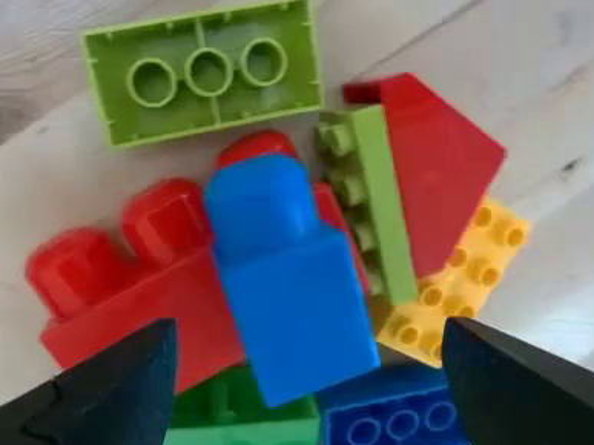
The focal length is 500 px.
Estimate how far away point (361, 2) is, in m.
0.162
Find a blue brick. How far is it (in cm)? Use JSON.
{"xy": [286, 281], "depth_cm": 12.1}
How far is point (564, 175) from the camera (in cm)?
19.7
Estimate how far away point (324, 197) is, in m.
0.149
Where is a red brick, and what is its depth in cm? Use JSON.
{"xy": [125, 287], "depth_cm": 14.7}
